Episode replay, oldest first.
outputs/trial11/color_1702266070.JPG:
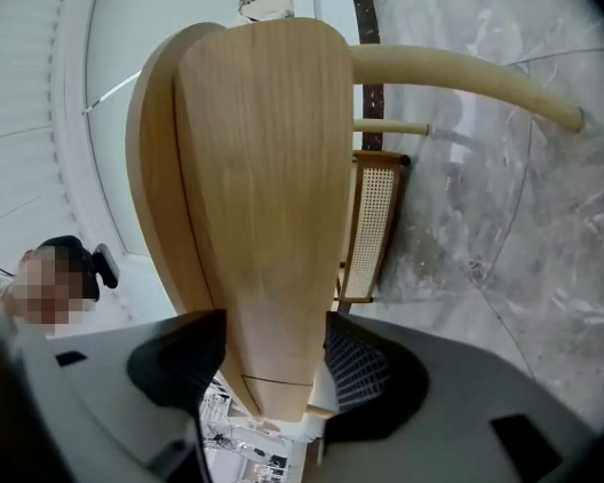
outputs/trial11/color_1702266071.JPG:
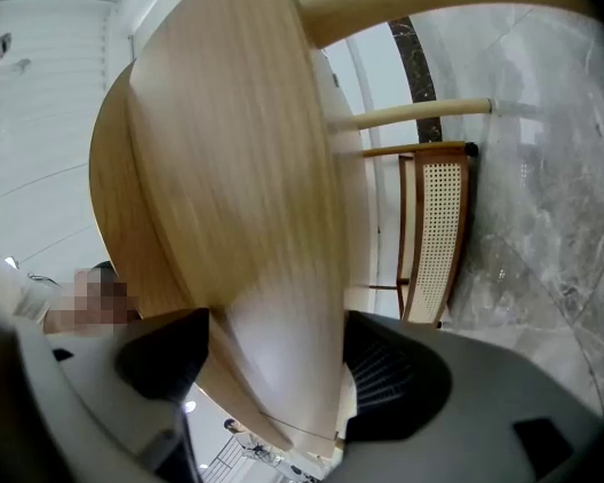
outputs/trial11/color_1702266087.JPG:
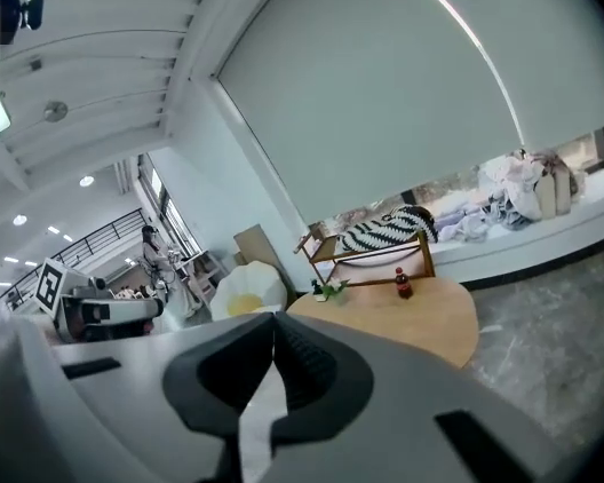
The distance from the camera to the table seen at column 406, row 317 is 63 cm.
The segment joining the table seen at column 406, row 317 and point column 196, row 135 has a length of 219 cm.
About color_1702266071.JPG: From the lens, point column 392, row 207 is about 71 cm away.
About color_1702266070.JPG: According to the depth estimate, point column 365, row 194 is 55 cm from the camera.
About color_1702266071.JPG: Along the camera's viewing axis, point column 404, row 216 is 69 cm out.
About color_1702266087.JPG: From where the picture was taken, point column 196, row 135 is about 139 cm away.
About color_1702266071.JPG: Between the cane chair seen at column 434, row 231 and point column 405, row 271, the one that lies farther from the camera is point column 405, row 271.
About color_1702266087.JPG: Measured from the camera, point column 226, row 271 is 227 cm away.
